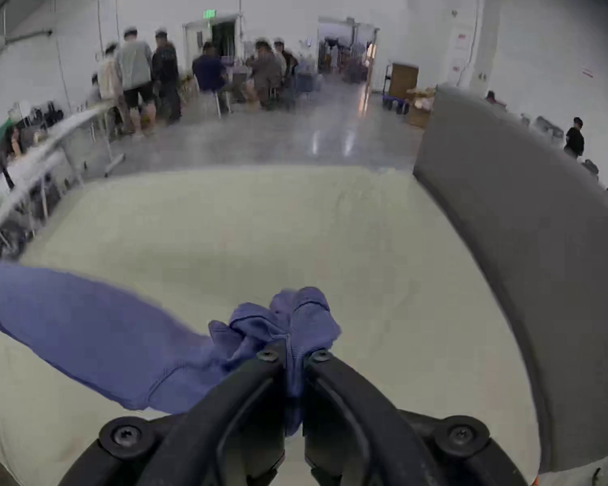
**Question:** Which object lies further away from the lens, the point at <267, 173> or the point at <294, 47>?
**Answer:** point at <294, 47>

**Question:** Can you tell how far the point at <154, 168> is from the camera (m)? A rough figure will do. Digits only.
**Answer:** 2.0

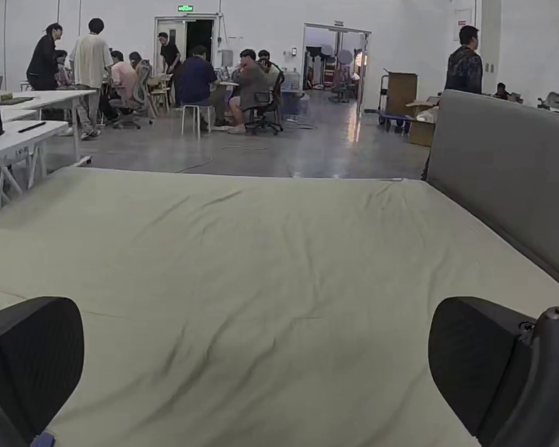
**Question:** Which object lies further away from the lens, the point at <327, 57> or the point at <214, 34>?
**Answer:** point at <327, 57>

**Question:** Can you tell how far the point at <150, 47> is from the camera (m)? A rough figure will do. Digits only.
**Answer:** 5.8

